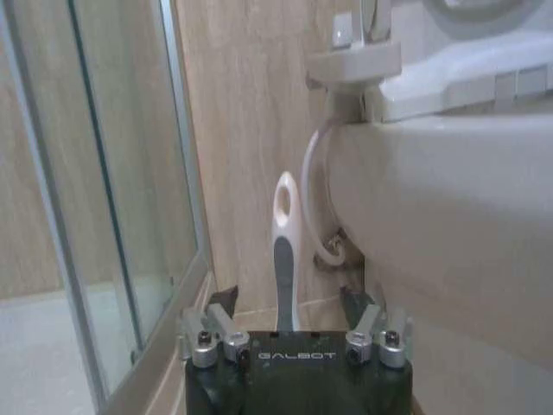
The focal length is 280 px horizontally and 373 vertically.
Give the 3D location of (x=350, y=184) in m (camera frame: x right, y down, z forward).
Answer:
(0.133, -0.037, 0.523)

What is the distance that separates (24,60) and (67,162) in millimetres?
94

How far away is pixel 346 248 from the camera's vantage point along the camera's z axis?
0.823 m

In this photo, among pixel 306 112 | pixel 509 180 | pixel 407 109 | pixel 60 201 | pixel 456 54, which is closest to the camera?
pixel 509 180

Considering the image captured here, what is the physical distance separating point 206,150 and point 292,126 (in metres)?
0.259

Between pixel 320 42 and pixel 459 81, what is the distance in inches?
16.27

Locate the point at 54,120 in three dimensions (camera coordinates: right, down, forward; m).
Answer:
(-0.282, -0.085, 0.347)

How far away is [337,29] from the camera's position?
1.995 feet

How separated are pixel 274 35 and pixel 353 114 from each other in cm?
33.2

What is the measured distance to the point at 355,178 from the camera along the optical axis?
50.2 cm

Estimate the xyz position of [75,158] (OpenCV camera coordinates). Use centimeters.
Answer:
(-27.0, -5.2, 36.7)

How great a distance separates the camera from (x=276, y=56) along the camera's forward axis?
2.466 ft

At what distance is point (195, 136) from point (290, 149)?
0.279 m

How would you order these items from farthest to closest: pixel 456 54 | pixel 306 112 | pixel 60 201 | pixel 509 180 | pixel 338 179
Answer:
pixel 306 112 → pixel 338 179 → pixel 456 54 → pixel 60 201 → pixel 509 180

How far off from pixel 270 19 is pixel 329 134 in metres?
0.324

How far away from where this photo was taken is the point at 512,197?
0.254 m

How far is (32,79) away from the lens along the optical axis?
32.6 cm

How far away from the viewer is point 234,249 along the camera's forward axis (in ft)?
2.807

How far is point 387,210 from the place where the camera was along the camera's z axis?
420 mm

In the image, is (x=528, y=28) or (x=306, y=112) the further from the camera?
(x=306, y=112)

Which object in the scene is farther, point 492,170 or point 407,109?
point 407,109

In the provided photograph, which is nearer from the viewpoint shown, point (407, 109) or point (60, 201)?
point (60, 201)

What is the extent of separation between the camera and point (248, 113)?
0.797m
